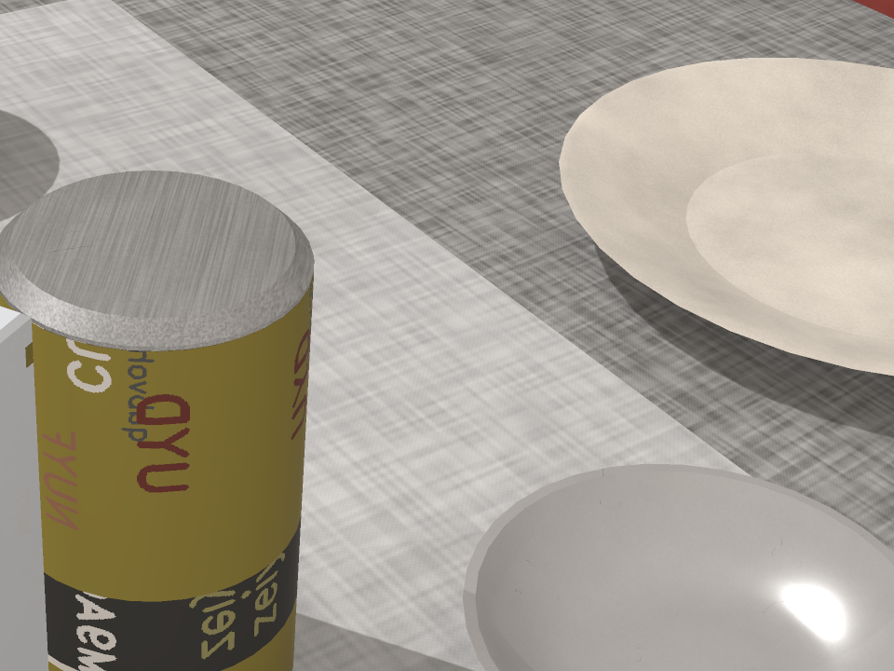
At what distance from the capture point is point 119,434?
0.365m

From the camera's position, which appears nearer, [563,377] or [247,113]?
[563,377]

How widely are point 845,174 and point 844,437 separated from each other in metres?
0.161

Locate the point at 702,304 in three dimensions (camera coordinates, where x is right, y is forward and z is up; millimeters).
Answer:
(80, 572, 10)

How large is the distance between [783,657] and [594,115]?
0.860 feet

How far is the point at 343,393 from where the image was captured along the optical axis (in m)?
0.546

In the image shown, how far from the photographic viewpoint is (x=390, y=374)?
1.826 ft

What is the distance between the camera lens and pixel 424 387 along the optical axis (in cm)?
55.3

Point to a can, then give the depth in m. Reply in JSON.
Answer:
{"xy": [166, 418], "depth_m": 0.363}

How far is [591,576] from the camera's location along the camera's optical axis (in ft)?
1.563

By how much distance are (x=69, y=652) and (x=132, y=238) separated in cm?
9.5

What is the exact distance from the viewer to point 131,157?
2.144ft

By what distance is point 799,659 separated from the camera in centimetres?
46.2

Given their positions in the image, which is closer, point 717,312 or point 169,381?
point 169,381

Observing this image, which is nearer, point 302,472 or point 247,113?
point 302,472

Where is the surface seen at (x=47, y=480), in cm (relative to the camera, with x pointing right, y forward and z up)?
(-8.2, 37.8, -3.0)

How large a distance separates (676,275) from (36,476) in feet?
1.305

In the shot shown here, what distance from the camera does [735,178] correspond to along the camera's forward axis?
0.671m
